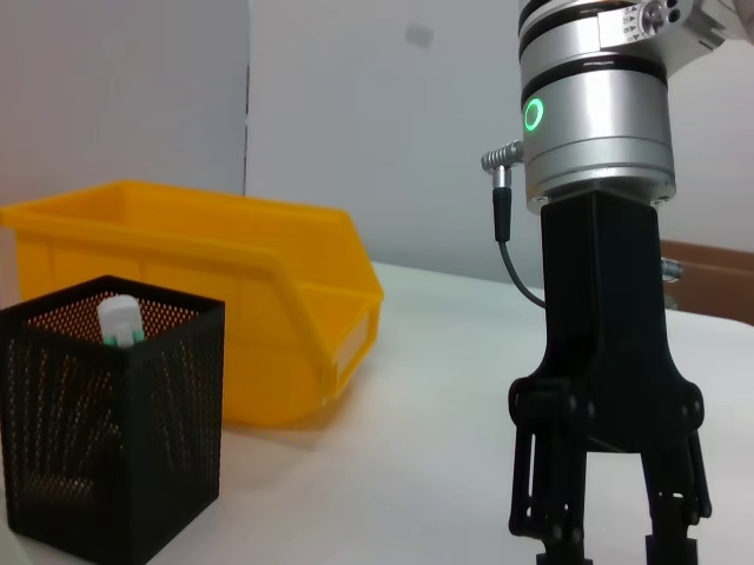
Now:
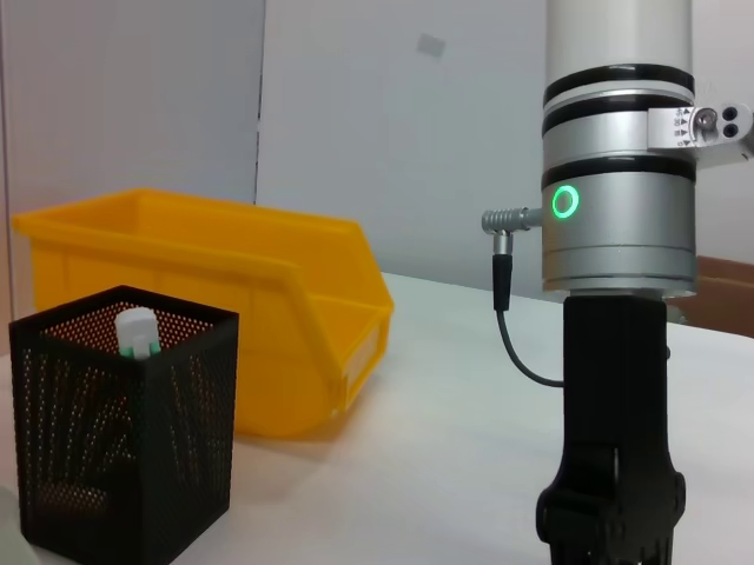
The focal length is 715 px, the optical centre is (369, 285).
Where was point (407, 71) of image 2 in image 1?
[395, 59]
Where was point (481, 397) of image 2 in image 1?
[472, 383]
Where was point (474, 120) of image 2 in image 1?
[463, 108]
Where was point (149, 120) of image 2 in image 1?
[135, 111]
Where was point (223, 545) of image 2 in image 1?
[212, 533]
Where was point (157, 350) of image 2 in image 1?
[141, 338]
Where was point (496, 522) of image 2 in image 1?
[486, 506]
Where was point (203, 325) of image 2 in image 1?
[189, 314]
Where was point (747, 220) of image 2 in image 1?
[740, 206]
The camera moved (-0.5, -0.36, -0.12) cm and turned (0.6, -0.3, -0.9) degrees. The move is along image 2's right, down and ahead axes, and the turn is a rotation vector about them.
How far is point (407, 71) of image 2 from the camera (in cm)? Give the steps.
Match in image 1: (395, 59)
Lens distortion: small
With the camera's turn undone = (395, 59) rotated by (-0.6, 0.3, 0.9) degrees = (402, 68)
Shift in x = 402 - 407 = -5 px, too small to triangulate
Estimated depth ~ 83.9 cm
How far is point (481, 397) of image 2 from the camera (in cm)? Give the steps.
Match in image 1: (472, 383)
Lens distortion: small
With the camera's turn undone = (472, 383) rotated by (-0.6, 0.3, 0.9) degrees = (474, 392)
Shift in x = 474 - 481 = -7 px, too small to triangulate
Estimated depth ~ 54.8 cm
